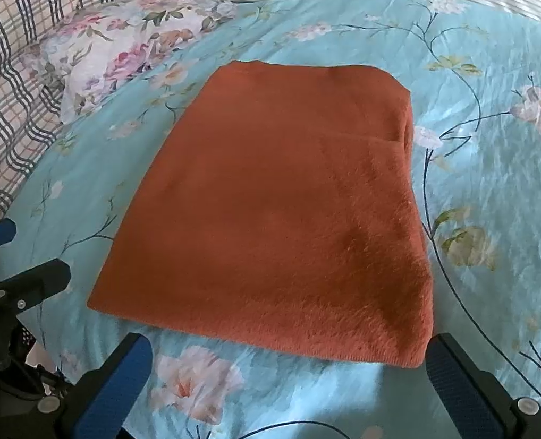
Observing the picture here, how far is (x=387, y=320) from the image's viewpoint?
5.82 inches

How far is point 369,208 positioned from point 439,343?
0.370ft

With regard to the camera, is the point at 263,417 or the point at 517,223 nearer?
the point at 263,417

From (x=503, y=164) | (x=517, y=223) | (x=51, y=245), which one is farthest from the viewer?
(x=51, y=245)

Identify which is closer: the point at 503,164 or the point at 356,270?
the point at 356,270

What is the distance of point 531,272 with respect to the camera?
156 millimetres

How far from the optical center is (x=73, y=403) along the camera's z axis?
65 mm

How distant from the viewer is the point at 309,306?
166 millimetres

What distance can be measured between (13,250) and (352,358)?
0.438m

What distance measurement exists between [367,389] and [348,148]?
0.534ft

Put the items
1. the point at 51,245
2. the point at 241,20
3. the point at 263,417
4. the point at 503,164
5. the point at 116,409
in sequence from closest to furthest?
the point at 116,409
the point at 263,417
the point at 503,164
the point at 51,245
the point at 241,20

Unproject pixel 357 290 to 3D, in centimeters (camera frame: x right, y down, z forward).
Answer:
(4.5, 3.7, 16.3)

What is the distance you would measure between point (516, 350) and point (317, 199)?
0.153m

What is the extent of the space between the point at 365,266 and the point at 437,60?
0.329 metres

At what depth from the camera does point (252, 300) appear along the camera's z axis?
0.179 metres

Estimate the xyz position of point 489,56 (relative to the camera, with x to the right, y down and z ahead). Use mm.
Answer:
(281, -222, 321)

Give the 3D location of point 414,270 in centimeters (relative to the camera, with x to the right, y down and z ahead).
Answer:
(7.2, 2.5, 15.3)

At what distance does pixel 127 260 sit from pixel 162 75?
0.435 meters

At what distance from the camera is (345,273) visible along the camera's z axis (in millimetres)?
171

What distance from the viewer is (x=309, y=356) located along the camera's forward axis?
0.575 feet

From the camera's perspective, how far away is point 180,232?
0.740 ft

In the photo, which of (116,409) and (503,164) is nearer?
(116,409)

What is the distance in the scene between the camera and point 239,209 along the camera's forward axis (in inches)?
8.74
